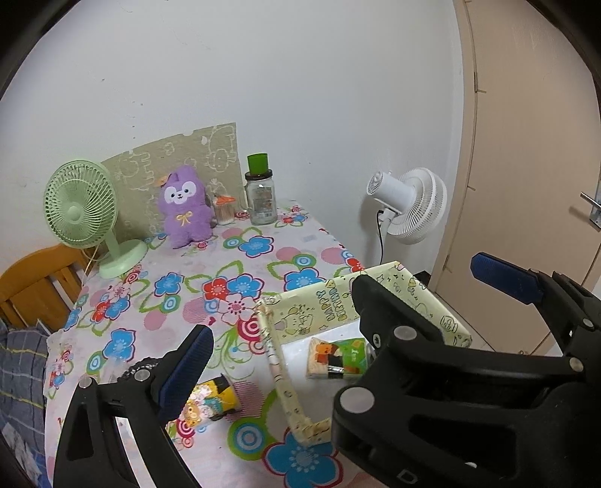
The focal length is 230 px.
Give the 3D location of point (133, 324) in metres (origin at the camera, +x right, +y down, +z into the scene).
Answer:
(-0.317, 0.115, 0.337)

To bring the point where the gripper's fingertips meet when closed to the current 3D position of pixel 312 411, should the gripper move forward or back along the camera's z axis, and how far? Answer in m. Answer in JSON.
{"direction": "forward", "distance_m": 0.094}

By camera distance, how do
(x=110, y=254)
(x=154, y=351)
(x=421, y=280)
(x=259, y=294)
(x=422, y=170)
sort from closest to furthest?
1. (x=154, y=351)
2. (x=259, y=294)
3. (x=110, y=254)
4. (x=422, y=170)
5. (x=421, y=280)

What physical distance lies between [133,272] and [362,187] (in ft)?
2.671

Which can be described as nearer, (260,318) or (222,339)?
(260,318)

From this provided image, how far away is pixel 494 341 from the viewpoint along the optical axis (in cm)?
92.7

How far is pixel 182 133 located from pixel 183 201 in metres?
0.208

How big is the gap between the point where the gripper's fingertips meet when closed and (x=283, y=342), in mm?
178

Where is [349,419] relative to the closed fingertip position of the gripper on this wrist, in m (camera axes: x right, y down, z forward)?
(0.011, 0.001, -0.088)

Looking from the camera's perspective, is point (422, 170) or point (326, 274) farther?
point (422, 170)

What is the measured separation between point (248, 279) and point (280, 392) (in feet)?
0.950

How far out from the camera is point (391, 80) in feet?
2.012

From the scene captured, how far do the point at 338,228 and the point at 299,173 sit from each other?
0.913 feet

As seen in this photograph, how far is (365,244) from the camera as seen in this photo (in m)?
1.001

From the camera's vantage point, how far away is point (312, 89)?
1.864 feet

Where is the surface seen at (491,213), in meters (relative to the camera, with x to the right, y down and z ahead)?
(0.892, -0.233, 0.808)

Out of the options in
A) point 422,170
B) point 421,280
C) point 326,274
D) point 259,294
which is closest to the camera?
point 259,294

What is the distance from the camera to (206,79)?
0.444 m

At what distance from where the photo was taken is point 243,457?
0.182m

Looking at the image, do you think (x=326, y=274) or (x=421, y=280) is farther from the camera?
(x=421, y=280)

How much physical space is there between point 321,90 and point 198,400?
2.655 ft

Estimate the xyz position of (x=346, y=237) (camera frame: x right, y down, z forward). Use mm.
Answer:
(178, -104, 935)

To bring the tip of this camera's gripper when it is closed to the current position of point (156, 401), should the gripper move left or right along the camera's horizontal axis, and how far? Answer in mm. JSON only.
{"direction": "left", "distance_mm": 52}

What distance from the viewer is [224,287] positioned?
1.365ft

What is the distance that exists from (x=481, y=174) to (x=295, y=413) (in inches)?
47.10

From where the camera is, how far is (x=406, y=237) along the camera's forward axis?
724mm

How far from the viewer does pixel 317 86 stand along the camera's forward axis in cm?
56.5
